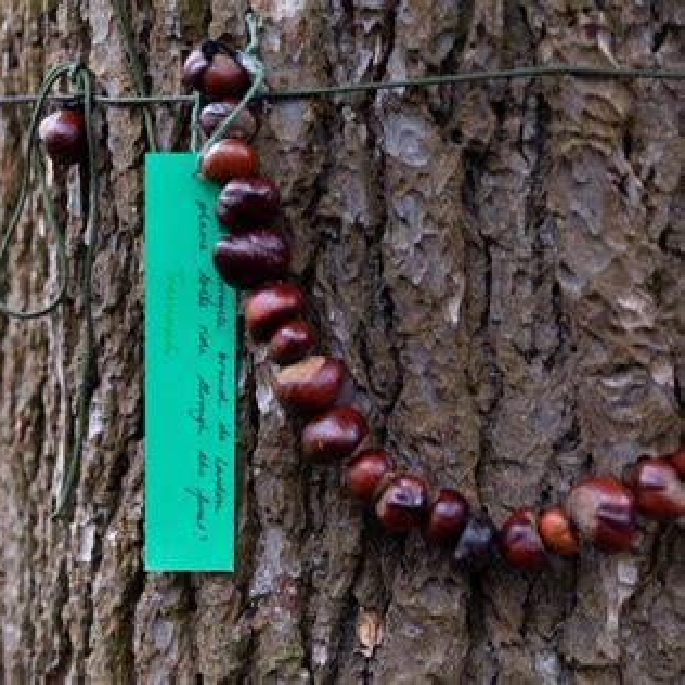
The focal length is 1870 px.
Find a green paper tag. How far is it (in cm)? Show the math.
Position in the image: (187, 373)
Endpoints: (183, 157), (196, 569)
Apparent size = √((196 − 183)² + (569 − 157)²) = 412 px
Real size ≈ 19.8 cm
Depth = focal length × real size ÷ apparent size = 1870 × 19.8 ÷ 412 = 89.9 cm
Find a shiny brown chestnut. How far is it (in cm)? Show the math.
Position in the image: (603, 512)
Endpoints: (584, 482), (625, 547)
Apparent size = √((625 − 584)² + (547 − 482)²) = 77 px
Real size ≈ 3.5 cm
Depth = focal length × real size ÷ apparent size = 1870 × 3.5 ÷ 77 = 85.0 cm
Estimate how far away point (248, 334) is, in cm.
89.2
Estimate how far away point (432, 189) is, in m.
0.857
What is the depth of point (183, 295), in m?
0.902
